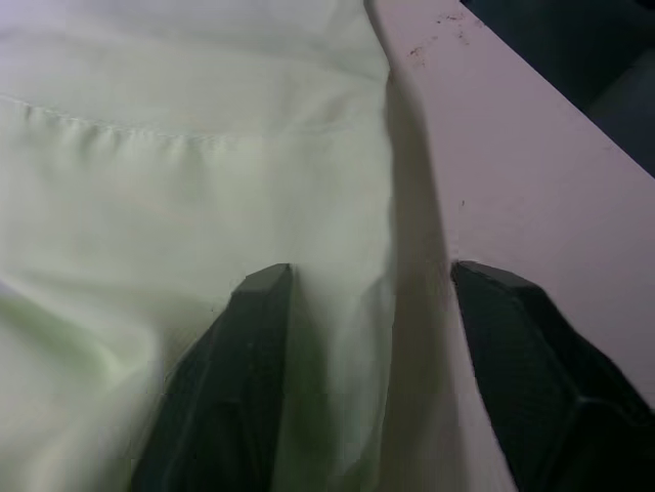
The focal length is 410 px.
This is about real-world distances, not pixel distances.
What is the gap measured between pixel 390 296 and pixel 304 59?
0.293ft

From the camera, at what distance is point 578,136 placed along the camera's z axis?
0.121m

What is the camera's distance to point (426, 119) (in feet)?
0.439

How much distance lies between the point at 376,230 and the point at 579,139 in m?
0.070

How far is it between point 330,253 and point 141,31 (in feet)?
0.361

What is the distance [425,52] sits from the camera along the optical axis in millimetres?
144

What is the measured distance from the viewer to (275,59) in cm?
13.9

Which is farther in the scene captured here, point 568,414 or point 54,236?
point 54,236

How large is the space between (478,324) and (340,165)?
0.061 m

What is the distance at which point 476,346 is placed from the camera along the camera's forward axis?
0.290 feet

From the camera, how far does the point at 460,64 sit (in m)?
0.142

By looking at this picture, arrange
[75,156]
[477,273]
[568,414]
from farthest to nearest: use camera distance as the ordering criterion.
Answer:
[75,156]
[477,273]
[568,414]

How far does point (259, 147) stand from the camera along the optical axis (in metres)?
0.125

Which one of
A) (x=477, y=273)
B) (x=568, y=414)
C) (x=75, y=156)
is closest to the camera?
(x=568, y=414)

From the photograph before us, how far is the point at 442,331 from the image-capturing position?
102 mm

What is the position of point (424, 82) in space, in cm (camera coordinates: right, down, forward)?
(3.4, -5.8, 14.0)

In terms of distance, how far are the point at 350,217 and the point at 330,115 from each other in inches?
1.51

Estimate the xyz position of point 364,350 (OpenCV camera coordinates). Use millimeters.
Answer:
(8, 23, 89)

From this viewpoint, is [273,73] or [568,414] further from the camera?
[273,73]

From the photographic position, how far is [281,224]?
11.2 cm

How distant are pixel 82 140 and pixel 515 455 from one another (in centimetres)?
14.3

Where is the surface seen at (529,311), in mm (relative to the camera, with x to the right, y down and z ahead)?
(36, 11, 71)
